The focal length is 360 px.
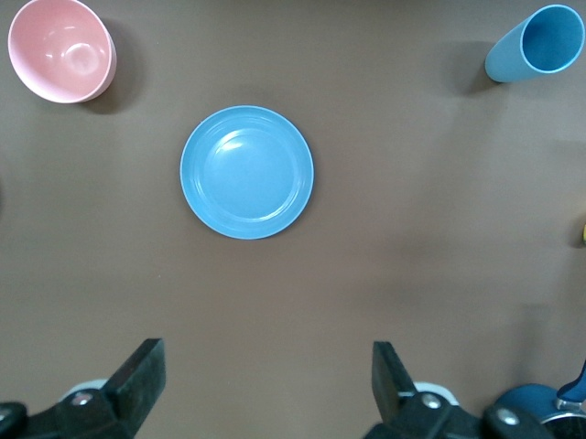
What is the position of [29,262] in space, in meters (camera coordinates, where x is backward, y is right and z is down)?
(-0.570, -0.431, 0.067)

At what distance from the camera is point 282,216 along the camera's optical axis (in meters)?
0.551

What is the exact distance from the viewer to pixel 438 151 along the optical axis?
0.550 m

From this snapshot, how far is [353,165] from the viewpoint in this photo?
55.2cm

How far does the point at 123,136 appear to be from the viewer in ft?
1.779

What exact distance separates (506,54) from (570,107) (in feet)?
0.532

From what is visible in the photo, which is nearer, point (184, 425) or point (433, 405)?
point (433, 405)

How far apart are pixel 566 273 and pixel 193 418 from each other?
680 millimetres

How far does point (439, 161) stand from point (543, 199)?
0.182 meters

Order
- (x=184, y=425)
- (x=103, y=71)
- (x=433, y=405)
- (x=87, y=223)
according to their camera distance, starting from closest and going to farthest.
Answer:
(x=433, y=405)
(x=103, y=71)
(x=87, y=223)
(x=184, y=425)

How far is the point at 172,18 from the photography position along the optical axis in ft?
1.699

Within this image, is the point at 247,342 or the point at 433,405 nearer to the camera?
the point at 433,405

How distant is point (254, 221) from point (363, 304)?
0.225 m

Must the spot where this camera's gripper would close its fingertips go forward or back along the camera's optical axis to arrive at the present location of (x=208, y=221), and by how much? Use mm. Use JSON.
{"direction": "forward", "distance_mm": 384}

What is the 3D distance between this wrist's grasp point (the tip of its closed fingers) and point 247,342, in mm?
459

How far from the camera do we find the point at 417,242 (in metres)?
0.571

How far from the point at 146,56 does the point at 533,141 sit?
0.608m

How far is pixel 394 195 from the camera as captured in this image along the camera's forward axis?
22.02 inches

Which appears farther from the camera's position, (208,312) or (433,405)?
(208,312)

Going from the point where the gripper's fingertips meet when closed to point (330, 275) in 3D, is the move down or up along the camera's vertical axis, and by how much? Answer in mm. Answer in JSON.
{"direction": "down", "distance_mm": 30}

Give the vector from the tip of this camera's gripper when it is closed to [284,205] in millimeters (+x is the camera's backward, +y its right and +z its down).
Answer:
(-388, -6, -84)

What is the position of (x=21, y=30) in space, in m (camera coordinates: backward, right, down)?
(-0.473, -0.368, -0.256)

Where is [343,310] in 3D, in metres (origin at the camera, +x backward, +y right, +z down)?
(-0.587, 0.080, 0.148)

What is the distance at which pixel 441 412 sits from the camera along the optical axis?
0.325 ft

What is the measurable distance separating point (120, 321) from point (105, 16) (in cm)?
47.4

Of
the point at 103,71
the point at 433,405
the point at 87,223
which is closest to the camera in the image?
the point at 433,405

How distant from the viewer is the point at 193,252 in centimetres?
57.0
